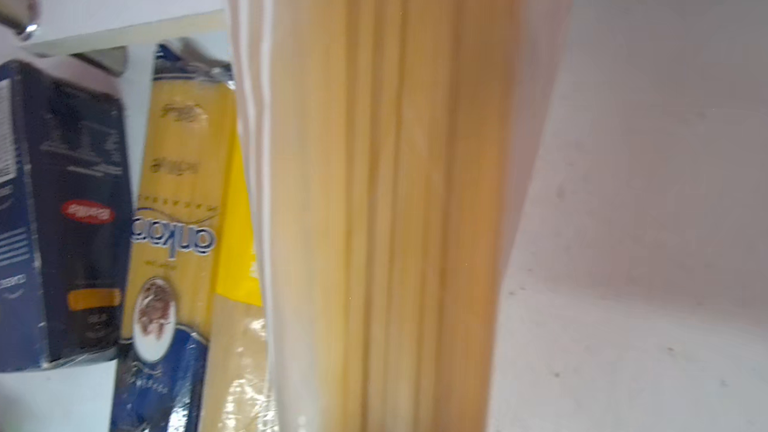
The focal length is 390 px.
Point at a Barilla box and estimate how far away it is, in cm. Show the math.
Location: (20, 144)
Endpoints: (15, 60), (39, 368)
Size in pixels = √((39 - 15)² + (368 - 60)²) = 309 px
Actual size ≈ 19.7 cm
Distance from the camera = focal length × actual size / size in pixels = 390 × 19.7 / 309 = 24.9 cm
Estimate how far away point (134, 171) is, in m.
0.329
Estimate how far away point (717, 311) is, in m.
0.181
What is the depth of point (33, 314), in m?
0.260
